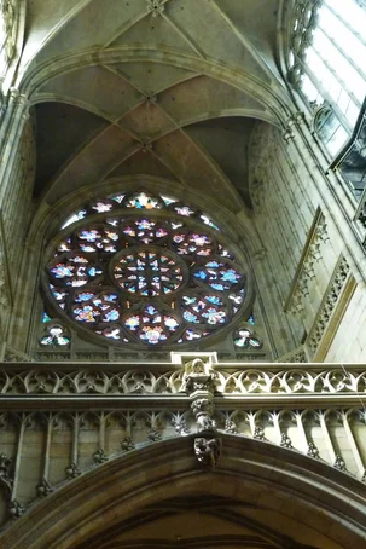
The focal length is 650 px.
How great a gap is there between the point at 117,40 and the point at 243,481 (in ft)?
33.0

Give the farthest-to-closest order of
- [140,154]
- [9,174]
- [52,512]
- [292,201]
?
[140,154] → [292,201] → [9,174] → [52,512]

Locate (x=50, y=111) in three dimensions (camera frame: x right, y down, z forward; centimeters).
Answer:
(-290, -354, 1437)

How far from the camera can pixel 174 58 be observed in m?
13.7

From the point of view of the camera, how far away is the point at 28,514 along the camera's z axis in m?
5.35

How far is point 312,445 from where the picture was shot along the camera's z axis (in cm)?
634

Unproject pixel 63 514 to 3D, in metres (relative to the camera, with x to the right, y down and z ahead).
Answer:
(-1.02, 2.04, 5.46)

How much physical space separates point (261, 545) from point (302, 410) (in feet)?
6.30

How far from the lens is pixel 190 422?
648 centimetres

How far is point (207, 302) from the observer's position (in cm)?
1269

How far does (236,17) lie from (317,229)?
5.44 m

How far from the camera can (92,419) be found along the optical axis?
6.39 m

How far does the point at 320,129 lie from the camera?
11403mm

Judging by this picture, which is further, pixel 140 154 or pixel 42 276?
pixel 140 154

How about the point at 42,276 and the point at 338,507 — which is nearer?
the point at 338,507

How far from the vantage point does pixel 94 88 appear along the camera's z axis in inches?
555

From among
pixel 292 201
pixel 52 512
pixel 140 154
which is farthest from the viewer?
pixel 140 154

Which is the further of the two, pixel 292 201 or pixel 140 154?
pixel 140 154

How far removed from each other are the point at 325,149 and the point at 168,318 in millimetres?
4131

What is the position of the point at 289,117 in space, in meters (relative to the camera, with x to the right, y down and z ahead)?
(1.95, -2.86, 12.01)

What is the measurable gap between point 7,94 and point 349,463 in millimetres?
8157

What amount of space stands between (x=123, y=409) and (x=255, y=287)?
23.0 feet

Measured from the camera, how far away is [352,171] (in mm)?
10062
